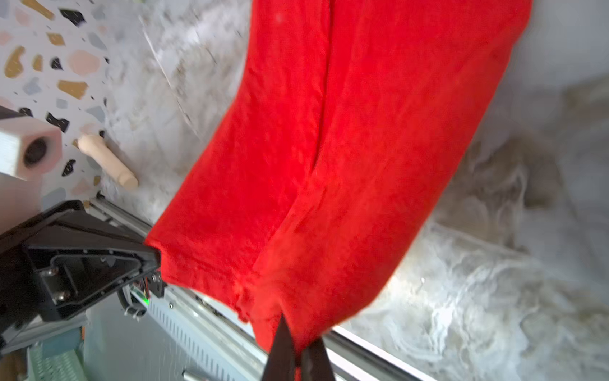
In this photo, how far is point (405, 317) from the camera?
0.19m

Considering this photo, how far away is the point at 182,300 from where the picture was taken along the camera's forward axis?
1.183 feet

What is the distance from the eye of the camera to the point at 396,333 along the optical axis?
19.8cm

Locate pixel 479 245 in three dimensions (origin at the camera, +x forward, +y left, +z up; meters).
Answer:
(0.167, -0.117, -0.034)

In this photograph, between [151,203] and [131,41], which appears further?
[131,41]

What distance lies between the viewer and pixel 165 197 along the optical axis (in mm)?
390

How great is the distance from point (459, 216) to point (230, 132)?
0.686 feet

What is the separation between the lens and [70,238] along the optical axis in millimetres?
170

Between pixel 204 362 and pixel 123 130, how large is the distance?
17.18 inches

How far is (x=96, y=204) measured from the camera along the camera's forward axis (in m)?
0.56

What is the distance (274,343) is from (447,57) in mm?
193

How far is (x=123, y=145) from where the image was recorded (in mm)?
483

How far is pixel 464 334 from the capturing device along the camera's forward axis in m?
0.17

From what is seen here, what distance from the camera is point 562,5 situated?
14.2 cm

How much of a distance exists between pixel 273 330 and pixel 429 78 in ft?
0.59

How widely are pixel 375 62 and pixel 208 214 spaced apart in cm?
18.7

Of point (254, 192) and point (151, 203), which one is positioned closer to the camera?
point (254, 192)

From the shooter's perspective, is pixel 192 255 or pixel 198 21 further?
pixel 198 21

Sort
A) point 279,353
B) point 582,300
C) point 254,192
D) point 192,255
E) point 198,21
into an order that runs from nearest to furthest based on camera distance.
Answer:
1. point 279,353
2. point 582,300
3. point 192,255
4. point 254,192
5. point 198,21

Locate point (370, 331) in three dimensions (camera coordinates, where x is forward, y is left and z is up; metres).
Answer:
(0.210, -0.055, -0.111)

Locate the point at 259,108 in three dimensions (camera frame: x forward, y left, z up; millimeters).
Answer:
(246, 47, 80)

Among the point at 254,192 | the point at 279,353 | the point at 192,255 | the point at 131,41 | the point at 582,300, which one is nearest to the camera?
the point at 279,353

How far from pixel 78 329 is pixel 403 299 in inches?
32.41
